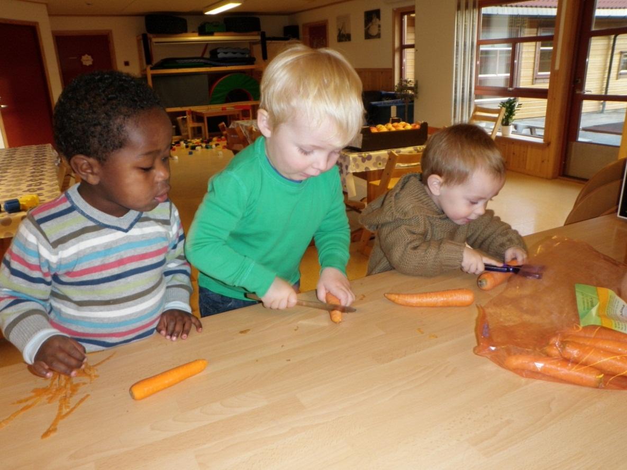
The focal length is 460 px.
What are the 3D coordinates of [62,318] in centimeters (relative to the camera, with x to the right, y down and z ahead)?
(-56, 19, 103)

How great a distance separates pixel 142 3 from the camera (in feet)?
25.9

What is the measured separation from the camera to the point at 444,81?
6.77 metres

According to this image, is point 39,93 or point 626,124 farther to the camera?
point 39,93

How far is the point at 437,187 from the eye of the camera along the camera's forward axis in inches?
51.1

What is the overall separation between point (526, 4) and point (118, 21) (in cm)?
774

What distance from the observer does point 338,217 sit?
1.28m

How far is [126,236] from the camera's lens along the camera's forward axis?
3.33 ft

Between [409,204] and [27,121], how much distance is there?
8.17m

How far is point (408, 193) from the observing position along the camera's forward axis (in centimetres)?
132

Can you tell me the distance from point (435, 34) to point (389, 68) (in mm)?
1466

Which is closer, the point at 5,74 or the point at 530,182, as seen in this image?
the point at 530,182

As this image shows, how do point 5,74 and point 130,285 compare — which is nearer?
point 130,285

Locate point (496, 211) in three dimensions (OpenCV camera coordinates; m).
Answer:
(1.82, -0.24, 4.58)

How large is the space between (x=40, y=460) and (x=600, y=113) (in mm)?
6060

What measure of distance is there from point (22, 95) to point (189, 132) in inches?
119

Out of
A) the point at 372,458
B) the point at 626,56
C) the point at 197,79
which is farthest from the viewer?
the point at 197,79

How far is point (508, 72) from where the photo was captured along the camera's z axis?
19.9ft

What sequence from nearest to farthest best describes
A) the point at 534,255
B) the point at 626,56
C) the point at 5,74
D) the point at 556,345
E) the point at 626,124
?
the point at 556,345 < the point at 534,255 < the point at 626,124 < the point at 626,56 < the point at 5,74

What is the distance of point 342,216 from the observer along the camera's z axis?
129 centimetres

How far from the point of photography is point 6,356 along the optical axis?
2.27 metres

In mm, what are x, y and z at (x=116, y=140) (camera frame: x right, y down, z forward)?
(-375, -180, 877)

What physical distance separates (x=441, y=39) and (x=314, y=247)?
175 inches
